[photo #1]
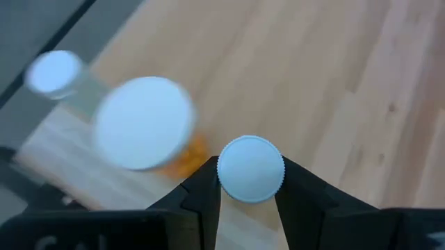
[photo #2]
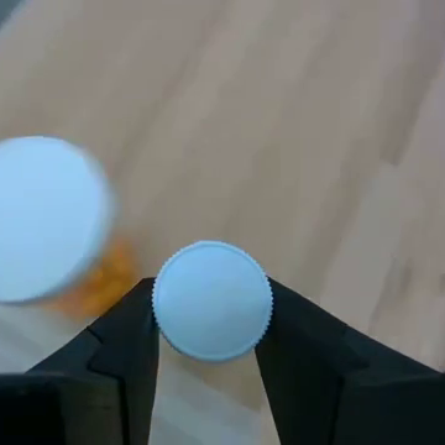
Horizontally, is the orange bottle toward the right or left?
Left.

